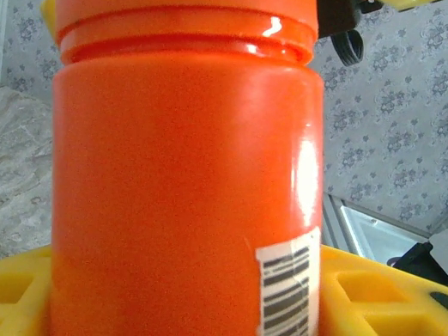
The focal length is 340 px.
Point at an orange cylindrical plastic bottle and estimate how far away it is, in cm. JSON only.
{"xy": [187, 159], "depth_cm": 4.7}
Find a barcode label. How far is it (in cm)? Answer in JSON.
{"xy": [290, 263], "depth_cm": 5.2}
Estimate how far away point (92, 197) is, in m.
0.051
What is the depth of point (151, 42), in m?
0.049
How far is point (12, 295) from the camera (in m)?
0.068
